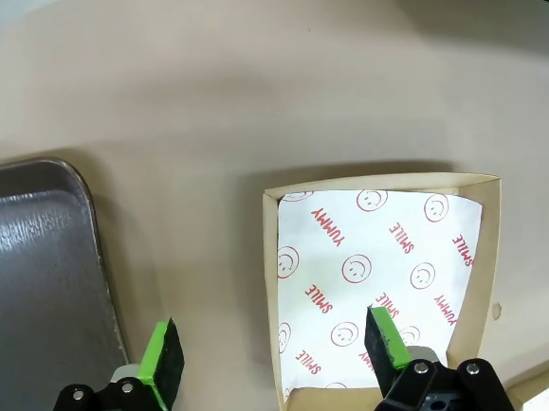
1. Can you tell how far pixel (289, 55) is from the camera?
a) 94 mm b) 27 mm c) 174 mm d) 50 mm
c
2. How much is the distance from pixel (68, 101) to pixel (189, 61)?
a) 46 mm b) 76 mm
b
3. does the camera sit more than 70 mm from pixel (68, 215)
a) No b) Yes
b
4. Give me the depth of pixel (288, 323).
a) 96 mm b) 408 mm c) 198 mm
c
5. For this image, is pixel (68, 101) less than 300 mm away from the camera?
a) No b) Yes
b
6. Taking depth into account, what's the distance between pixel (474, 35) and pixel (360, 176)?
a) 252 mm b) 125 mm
b
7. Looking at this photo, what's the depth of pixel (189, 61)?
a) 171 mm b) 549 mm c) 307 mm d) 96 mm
a
